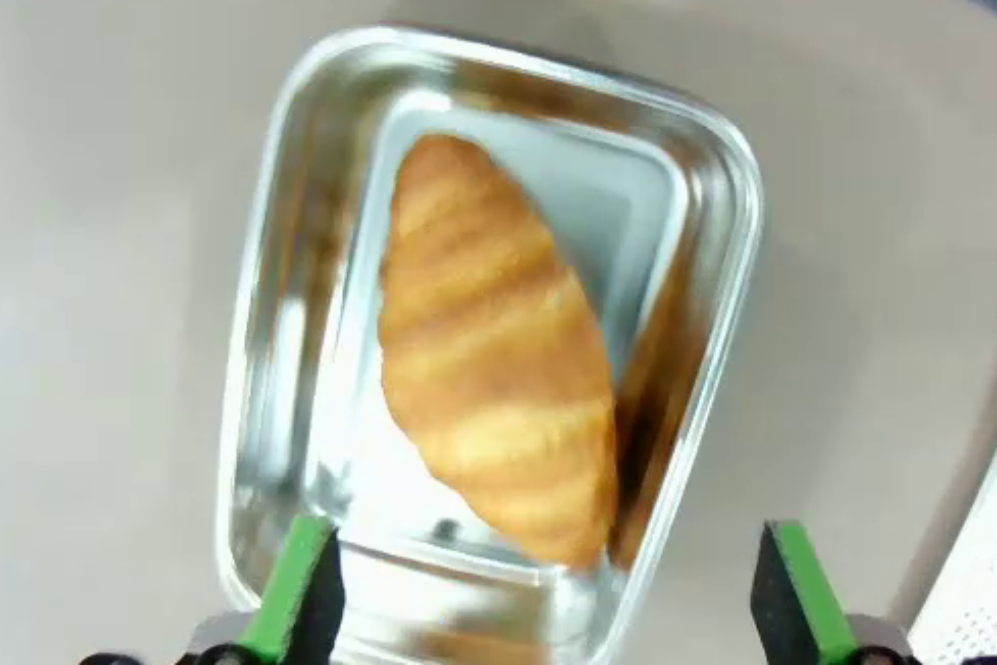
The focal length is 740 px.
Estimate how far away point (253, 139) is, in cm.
22.9
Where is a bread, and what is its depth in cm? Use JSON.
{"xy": [498, 388], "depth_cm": 19.8}
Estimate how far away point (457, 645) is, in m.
0.223
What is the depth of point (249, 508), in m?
0.214
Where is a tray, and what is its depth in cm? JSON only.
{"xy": [643, 180], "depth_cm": 22.6}
